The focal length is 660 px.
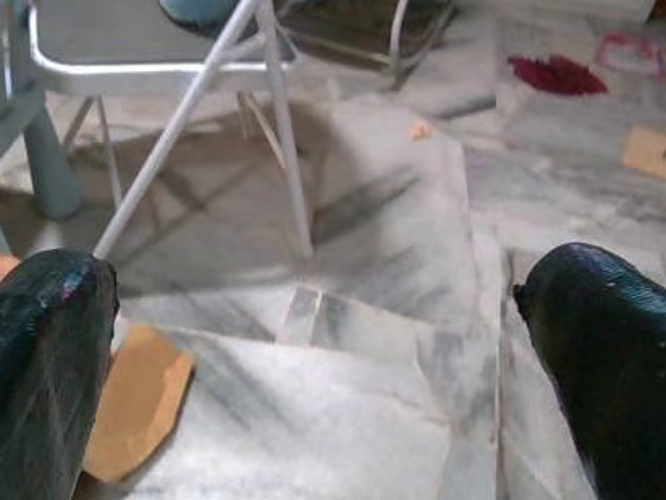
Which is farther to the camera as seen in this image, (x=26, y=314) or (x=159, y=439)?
(x=159, y=439)

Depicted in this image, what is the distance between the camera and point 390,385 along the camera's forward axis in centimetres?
101.9

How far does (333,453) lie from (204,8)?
2.142 ft

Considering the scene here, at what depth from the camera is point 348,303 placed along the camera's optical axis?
1.131 m

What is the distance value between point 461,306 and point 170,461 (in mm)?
555

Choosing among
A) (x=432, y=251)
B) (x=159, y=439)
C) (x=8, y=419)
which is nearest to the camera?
(x=8, y=419)

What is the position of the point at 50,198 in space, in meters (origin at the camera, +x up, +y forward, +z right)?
(0.095, 1.169, -0.521)

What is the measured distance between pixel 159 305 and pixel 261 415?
26.6 centimetres

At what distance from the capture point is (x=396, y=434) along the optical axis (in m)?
0.961

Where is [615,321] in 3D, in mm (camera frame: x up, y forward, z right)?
(-9, 84, 34)

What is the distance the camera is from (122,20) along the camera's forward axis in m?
0.935

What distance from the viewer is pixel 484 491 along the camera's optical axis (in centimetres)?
91.8

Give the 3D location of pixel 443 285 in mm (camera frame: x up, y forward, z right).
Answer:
(-63, 1190, 195)

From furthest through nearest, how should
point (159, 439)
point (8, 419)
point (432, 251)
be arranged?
point (432, 251), point (159, 439), point (8, 419)

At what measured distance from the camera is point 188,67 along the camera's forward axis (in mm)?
865

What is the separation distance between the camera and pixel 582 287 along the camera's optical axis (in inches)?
3.63

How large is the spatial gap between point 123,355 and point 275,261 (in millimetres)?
358

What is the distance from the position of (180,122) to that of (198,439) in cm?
44.3

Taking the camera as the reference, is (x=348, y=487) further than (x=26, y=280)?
Yes

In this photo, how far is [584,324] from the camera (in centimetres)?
9.0

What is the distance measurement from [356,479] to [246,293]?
366 mm

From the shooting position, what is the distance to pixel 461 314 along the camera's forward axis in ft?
3.751

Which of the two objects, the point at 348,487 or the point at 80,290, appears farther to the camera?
the point at 348,487
